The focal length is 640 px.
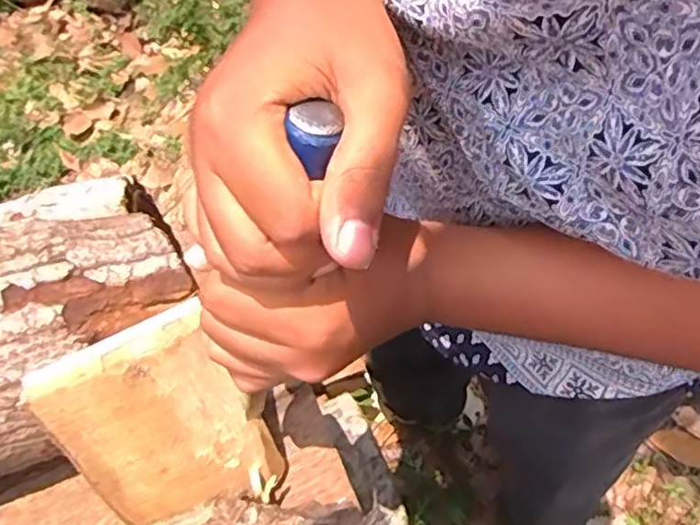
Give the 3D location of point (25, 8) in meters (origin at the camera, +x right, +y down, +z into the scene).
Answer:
(-1.073, -0.848, 2.245)

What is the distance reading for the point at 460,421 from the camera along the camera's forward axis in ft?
3.667

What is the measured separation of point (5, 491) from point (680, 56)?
18.44 inches

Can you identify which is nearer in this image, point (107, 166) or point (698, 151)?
point (698, 151)

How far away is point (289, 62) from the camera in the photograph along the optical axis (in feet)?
0.729

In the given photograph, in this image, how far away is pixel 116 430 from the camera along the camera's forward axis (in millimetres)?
366

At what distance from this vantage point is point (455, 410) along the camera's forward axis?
3.708 ft

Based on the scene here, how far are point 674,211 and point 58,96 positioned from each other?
2101mm

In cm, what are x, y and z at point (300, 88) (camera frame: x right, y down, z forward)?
(-1.6, -6.0, 22.3)

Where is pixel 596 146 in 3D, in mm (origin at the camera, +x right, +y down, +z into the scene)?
(87, -41, 218)

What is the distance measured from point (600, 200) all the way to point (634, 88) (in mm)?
49

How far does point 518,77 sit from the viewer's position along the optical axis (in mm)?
246

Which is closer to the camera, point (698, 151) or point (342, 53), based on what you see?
point (698, 151)

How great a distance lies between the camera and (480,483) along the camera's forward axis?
1127 mm

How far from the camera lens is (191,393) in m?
0.372

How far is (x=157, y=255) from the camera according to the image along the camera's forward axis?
1.294 ft

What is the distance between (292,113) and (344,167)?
26 millimetres

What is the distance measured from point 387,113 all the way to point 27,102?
2044mm

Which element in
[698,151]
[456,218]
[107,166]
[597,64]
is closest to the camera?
[698,151]

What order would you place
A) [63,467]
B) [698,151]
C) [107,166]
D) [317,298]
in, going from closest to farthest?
[698,151]
[317,298]
[63,467]
[107,166]

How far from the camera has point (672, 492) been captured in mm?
1085

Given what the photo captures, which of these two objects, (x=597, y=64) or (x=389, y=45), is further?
(x=389, y=45)

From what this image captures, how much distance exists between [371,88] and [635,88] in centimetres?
8.8
